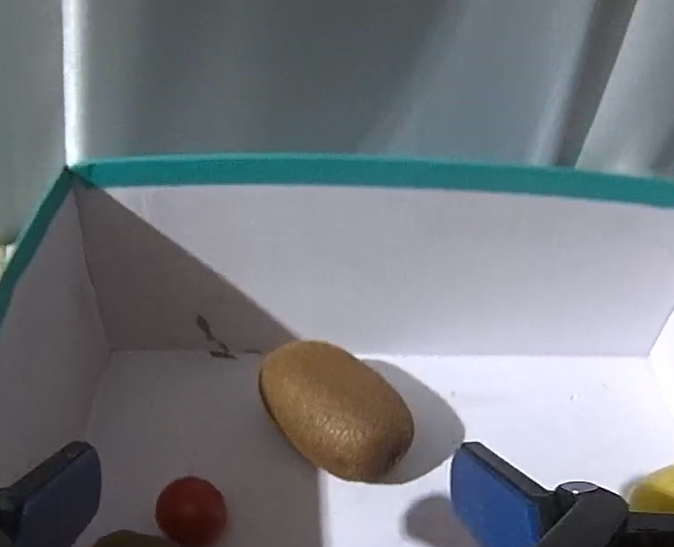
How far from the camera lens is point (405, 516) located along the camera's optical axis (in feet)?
0.849

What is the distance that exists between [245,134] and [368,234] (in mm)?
135

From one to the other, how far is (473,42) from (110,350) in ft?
0.880

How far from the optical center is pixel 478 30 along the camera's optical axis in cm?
37.5

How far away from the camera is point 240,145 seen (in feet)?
1.232

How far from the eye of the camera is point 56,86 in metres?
0.310

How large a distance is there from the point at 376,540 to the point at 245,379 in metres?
0.097

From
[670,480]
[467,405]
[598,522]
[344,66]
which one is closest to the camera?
[598,522]

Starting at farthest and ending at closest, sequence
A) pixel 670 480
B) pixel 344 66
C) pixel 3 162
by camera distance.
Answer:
pixel 344 66 > pixel 3 162 > pixel 670 480

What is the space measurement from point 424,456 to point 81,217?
17.5 centimetres

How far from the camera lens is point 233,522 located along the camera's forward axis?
250 mm

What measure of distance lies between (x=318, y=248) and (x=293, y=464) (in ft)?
0.298

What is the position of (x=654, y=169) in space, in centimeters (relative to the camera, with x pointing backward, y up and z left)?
(-46.6, 7.9, -24.2)

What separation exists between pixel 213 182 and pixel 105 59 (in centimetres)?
10.3

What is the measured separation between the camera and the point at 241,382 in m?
0.303

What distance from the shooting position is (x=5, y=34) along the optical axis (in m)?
0.281

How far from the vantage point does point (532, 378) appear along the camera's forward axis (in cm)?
31.6

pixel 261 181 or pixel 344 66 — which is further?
pixel 344 66

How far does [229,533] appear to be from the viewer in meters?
0.246

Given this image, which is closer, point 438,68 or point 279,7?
point 279,7

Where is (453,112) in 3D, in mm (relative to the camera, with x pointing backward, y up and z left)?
(-412, 101, -74)

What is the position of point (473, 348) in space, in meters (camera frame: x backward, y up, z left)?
(-0.320, -0.036, -0.066)

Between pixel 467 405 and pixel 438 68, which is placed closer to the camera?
pixel 467 405
